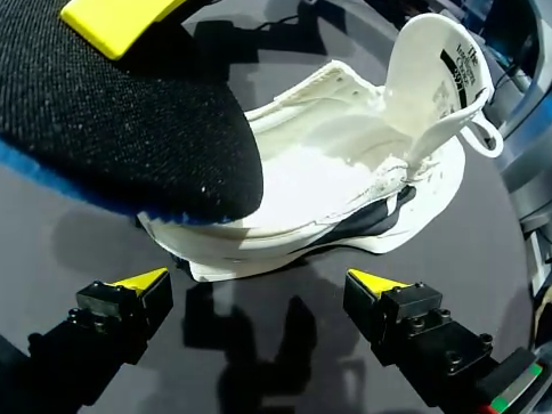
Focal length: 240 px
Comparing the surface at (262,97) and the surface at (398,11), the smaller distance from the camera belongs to the surface at (262,97).
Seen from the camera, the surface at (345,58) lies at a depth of 30.7 centimeters.
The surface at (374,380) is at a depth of 15.7 centimeters.
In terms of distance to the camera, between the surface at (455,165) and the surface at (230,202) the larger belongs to the surface at (455,165).
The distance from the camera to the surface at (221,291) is 17.8 centimeters.
